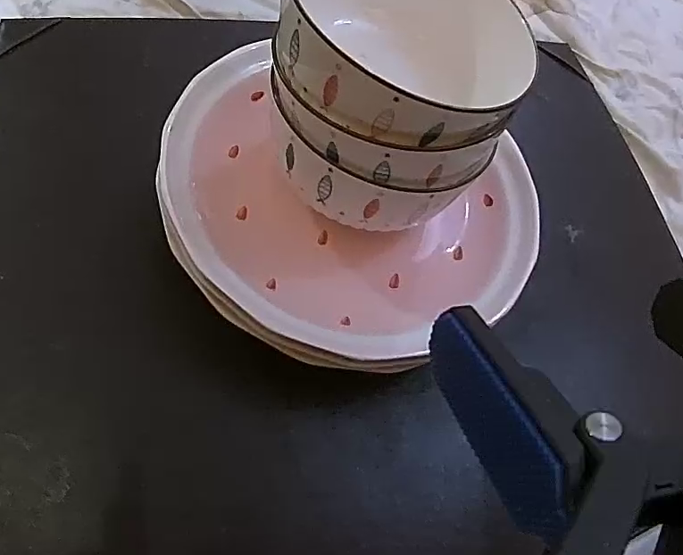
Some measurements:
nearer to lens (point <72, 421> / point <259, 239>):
point <72, 421>
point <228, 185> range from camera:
27 cm
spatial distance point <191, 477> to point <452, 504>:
12 cm
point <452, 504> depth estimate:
25 cm
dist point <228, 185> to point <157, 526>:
17 cm
